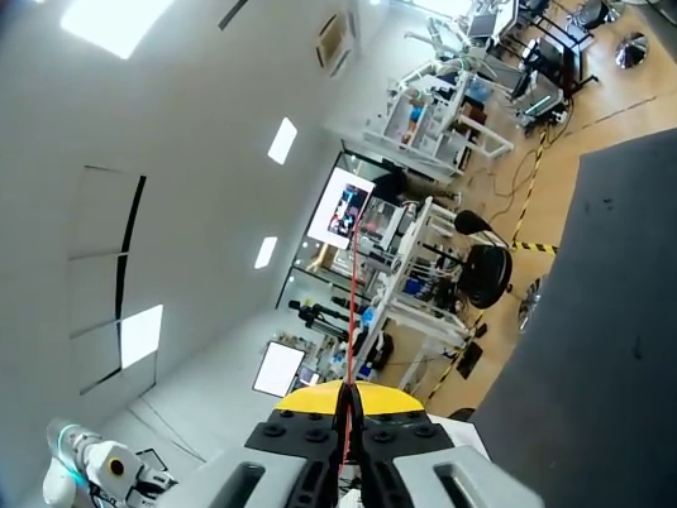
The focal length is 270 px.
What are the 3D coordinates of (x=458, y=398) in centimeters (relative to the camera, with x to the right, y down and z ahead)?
(82.3, 99.2, 150.5)

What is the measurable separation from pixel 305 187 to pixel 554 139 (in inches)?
172.89

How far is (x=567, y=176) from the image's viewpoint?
1192mm

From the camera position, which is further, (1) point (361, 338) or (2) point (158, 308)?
(2) point (158, 308)

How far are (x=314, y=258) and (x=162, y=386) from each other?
393.4 centimetres

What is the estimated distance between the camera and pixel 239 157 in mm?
2660

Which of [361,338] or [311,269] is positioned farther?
[311,269]

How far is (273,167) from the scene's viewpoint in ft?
11.709

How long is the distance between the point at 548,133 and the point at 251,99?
2754mm

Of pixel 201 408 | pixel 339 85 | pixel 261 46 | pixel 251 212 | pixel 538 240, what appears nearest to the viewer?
pixel 538 240

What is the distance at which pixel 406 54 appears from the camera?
3.865 m

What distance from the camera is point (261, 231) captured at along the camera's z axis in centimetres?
417.9

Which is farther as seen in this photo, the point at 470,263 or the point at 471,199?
the point at 471,199

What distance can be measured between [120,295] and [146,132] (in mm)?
1294

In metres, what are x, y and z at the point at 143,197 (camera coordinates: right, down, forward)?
(-1.475, -0.444, 1.594)

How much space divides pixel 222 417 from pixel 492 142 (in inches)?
188.76

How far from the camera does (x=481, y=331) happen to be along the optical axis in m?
1.640

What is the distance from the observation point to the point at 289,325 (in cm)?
563.1

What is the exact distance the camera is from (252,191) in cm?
332.5

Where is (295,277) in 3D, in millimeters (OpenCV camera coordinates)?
(-952, 512, 5835)

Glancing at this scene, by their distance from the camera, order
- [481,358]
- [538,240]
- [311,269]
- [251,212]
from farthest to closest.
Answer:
[311,269] → [251,212] → [481,358] → [538,240]

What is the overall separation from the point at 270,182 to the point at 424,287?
256.3cm

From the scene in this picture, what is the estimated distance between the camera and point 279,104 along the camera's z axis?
2801 mm
